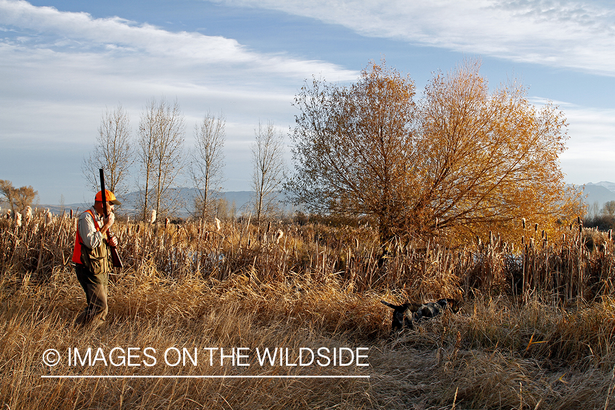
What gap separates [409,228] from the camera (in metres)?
15.3

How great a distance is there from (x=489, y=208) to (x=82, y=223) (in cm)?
1396

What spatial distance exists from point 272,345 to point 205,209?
28.3 m

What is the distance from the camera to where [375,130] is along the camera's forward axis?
1650 centimetres

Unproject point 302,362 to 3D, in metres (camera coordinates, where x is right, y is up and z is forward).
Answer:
(-0.06, -1.60, 4.49)

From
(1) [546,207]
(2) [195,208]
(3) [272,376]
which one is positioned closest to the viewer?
(3) [272,376]

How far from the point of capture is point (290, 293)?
6883mm

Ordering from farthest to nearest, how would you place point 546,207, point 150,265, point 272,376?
1. point 546,207
2. point 150,265
3. point 272,376

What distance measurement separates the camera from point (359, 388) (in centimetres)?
396

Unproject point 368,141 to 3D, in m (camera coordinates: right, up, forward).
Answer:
(2.28, 2.39, 16.58)

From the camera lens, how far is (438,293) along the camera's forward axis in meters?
7.93

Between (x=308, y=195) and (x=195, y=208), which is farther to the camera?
(x=195, y=208)

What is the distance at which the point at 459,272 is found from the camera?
854cm

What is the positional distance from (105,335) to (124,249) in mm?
3632

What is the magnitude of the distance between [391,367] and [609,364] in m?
2.14

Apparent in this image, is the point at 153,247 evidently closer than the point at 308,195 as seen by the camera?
Yes

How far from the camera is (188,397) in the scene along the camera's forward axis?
11.8ft

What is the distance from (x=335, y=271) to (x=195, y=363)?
525 cm

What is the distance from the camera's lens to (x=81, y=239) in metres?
5.33

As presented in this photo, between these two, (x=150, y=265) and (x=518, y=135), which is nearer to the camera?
(x=150, y=265)

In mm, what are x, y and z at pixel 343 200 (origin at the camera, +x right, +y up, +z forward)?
(1376, 177, 16828)

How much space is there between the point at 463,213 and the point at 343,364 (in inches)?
501

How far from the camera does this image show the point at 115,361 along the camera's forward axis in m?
4.12
